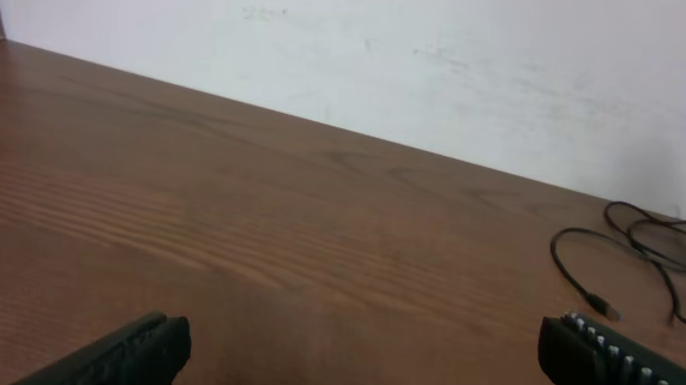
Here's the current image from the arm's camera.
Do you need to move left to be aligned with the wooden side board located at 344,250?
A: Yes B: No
A
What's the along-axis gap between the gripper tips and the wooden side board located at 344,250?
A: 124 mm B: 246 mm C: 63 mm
B
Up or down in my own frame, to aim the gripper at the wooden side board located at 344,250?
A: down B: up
A
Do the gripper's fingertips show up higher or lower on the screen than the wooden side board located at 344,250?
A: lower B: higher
A
